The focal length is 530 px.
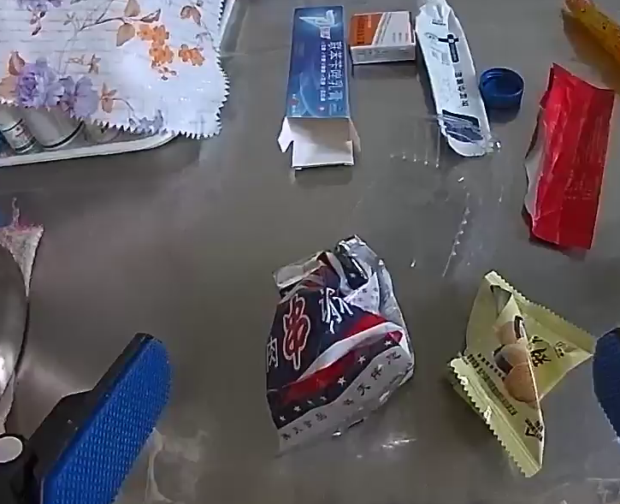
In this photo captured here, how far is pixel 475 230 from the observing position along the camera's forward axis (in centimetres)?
28.7

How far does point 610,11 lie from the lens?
377 mm

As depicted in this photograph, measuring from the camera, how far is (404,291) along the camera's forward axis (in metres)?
0.276

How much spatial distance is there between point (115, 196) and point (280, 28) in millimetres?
201

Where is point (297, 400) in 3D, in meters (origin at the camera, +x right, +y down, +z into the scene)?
(-0.007, 0.064, 0.220)

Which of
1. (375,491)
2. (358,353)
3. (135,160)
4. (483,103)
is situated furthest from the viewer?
(135,160)

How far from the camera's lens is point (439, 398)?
24.3cm

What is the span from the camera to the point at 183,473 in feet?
0.796

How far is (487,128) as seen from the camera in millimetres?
319

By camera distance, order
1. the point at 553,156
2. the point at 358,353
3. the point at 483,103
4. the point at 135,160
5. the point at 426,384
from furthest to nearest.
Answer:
the point at 135,160 > the point at 483,103 > the point at 553,156 > the point at 426,384 > the point at 358,353

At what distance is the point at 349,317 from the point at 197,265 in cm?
12.7

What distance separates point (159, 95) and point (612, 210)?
301 mm

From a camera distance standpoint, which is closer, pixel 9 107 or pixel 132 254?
pixel 132 254

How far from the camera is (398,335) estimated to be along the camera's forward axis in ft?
0.687

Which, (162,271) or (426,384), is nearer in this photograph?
(426,384)

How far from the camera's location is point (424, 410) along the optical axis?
9.49 inches

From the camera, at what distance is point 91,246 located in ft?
1.063

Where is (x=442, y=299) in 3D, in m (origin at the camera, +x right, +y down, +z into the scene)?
(0.069, 0.025, 0.269)

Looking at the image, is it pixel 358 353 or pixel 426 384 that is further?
pixel 426 384

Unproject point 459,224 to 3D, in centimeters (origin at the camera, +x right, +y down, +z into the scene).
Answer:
(8.5, -1.5, 29.1)

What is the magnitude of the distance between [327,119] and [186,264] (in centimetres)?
12.4

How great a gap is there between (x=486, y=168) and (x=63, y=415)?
0.930 ft

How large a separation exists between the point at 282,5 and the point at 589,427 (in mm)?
413
